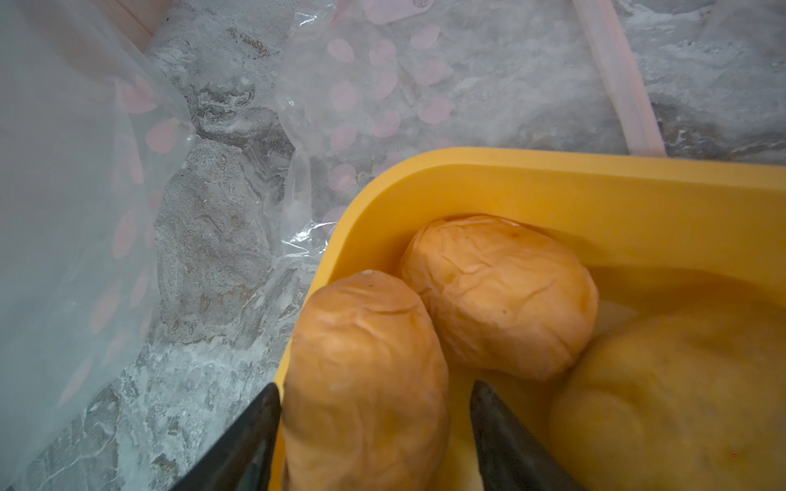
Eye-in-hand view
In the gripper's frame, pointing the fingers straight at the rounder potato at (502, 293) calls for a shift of 0.048 meters to the right and 0.024 meters up.
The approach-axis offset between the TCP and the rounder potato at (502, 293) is 0.025 meters.
